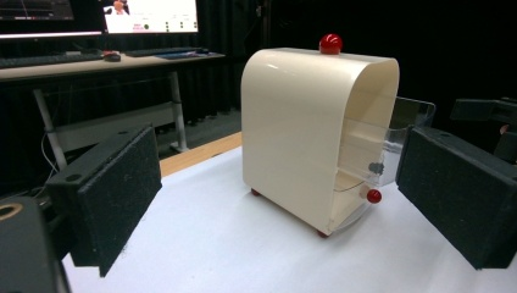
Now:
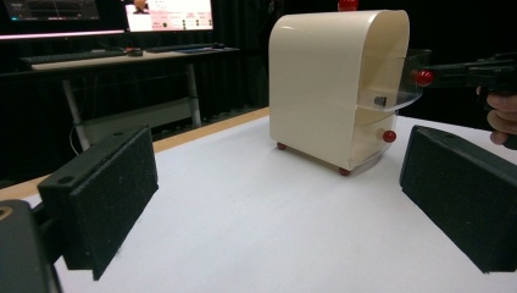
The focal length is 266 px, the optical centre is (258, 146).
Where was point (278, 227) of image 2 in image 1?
out of view
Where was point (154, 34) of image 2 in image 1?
[135, 36]
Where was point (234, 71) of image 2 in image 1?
[221, 74]
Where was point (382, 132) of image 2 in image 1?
[366, 191]
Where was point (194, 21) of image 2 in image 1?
[178, 23]
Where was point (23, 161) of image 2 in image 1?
out of view
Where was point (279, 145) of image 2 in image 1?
[254, 192]
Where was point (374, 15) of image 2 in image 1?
[360, 69]
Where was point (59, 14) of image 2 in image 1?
[27, 13]
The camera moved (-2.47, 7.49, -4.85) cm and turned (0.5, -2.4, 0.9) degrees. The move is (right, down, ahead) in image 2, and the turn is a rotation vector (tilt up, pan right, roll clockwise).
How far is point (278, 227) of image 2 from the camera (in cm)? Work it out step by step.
Match in image 1: out of view, so can't triangulate
Depth ≈ 28.7 cm
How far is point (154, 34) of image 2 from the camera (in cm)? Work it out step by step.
Match in image 1: (135, 36)
Lens distortion: small
Corrected for the turn = (135, 36) rotated by (-0.5, 2.4, -0.9) degrees = (147, 42)
Shift in y = 42 − 34 = 8 px, too small to triangulate
Depth ≈ 167.1 cm
